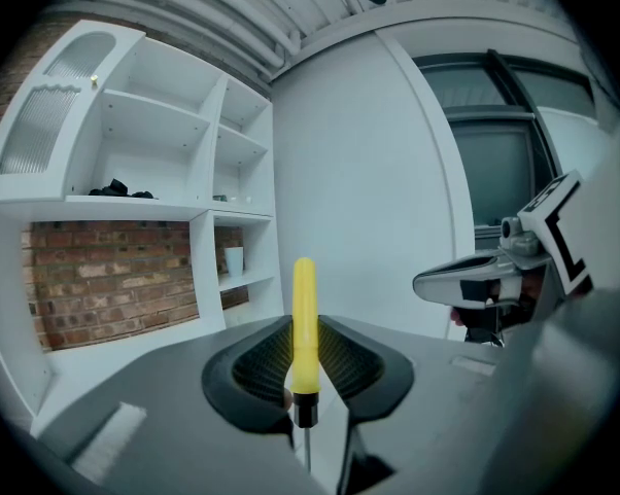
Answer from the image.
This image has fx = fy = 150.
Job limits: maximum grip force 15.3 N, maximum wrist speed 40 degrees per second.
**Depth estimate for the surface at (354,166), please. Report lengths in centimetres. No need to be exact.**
Around 78 cm.

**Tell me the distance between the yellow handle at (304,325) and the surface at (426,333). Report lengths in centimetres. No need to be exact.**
Around 90 cm.

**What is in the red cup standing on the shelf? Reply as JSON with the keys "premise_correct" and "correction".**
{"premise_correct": false, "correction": "The cup-like container on the shelf is white or pale, not red, and its contents can't be seen."}

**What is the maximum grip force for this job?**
15.3 N

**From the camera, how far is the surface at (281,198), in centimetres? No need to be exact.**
Around 107 cm.

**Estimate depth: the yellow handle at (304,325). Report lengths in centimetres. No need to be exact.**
Around 10 cm.

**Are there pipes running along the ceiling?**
Yes, pale pipes run along the ceiling.

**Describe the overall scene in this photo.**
A gripper with two dark jaws holds a tool with a yellow handle and a thin metal shaft. Behind it are a white shelving unit with exposed brick showing through an opening, a plain pale panel, and a dark-framed window. Another mechanical device with a black-and-white marker is visible on the right.

